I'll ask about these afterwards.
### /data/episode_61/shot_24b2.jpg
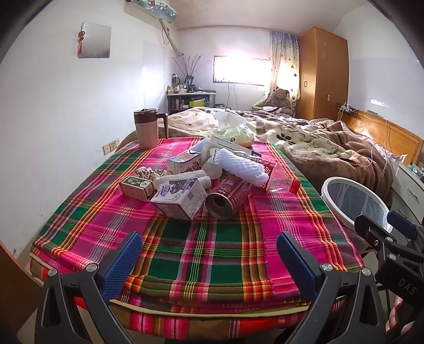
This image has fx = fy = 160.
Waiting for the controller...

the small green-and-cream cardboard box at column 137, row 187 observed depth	11 in
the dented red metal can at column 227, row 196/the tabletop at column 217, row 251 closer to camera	the tabletop
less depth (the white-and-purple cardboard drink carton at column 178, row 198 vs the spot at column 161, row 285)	the spot at column 161, row 285
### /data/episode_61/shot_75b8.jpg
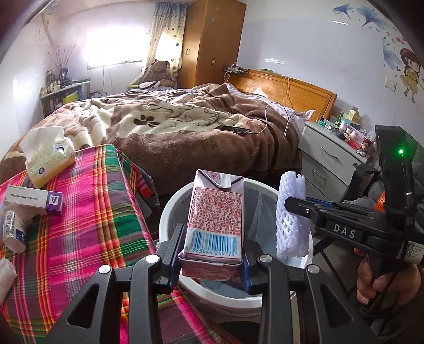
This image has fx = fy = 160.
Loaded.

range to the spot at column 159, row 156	20 in
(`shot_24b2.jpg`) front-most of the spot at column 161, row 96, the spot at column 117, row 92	the spot at column 117, row 92
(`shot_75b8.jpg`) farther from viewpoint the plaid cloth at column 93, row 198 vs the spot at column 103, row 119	the spot at column 103, row 119
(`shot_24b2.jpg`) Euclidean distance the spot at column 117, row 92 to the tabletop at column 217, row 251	67 in
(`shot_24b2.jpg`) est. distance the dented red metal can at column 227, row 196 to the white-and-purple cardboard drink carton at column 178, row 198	3 in
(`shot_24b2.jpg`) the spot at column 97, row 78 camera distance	36 in
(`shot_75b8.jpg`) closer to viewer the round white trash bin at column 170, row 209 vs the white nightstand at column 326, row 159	the round white trash bin
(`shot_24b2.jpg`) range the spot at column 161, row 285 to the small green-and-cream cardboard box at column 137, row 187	7 in
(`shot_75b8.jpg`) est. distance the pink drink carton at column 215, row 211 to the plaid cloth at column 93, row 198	9 in
